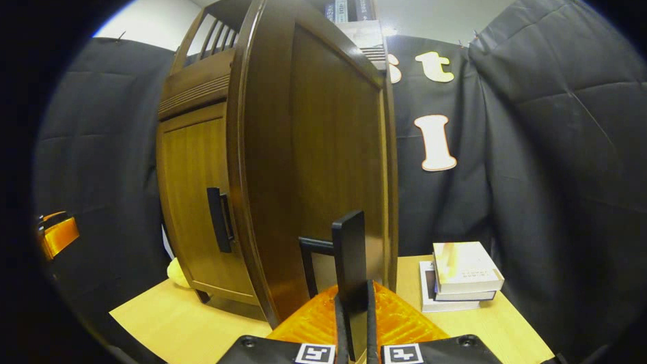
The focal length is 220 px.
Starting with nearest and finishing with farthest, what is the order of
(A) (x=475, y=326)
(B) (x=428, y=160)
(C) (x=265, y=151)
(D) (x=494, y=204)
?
1. (C) (x=265, y=151)
2. (A) (x=475, y=326)
3. (D) (x=494, y=204)
4. (B) (x=428, y=160)

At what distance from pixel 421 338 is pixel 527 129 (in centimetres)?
93.3

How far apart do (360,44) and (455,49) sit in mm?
1210

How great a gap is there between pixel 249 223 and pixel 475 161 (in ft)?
3.72

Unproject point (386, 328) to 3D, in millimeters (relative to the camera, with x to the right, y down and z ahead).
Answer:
(25, 73, 73)

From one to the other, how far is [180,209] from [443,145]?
1.12m

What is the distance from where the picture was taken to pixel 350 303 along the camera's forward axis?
102 mm

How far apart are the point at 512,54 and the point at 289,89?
1.03 meters

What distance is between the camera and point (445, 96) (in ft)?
3.17

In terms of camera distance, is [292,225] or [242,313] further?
[242,313]

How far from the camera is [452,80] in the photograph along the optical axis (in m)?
0.96

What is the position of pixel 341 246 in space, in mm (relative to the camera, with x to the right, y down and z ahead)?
(9, 36, 105)

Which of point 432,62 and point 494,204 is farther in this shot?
point 432,62

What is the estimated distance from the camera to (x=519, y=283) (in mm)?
531

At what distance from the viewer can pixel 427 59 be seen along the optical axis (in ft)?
3.31

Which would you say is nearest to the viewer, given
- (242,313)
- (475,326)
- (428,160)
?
(475,326)

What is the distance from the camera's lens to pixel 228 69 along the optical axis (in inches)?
15.07

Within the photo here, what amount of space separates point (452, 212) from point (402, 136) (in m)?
0.51

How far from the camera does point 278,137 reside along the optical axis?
5.50 inches

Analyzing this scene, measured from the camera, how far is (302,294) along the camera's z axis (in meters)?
0.15

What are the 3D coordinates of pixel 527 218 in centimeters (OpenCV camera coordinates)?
(78.1, 15.3, 56.3)

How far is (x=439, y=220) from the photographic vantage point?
982 mm

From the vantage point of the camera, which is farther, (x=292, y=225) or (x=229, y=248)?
(x=229, y=248)
